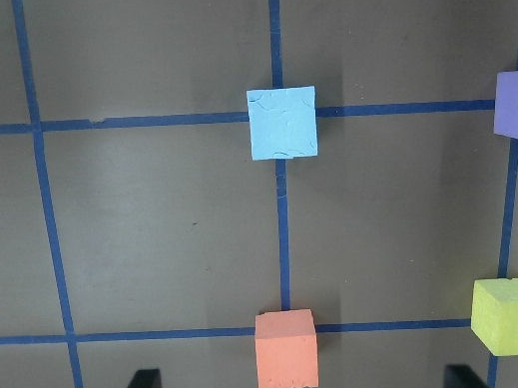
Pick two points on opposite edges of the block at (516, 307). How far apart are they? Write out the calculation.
True size: about 8.0 cm
Edge pixels: (516, 278), (516, 354)
Size in pixels = 354 - 278 = 76 px
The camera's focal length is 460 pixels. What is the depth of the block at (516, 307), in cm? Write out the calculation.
Depth = focal length * true size / size in pixels = 460 * 8.0 / 76 = 48.4 cm
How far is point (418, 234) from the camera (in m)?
0.493
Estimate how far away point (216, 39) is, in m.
0.443
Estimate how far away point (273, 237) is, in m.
0.494
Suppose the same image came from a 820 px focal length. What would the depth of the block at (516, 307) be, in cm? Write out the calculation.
Depth = focal length * true size / size in pixels = 820 * 8.0 / 76 = 86.3 cm
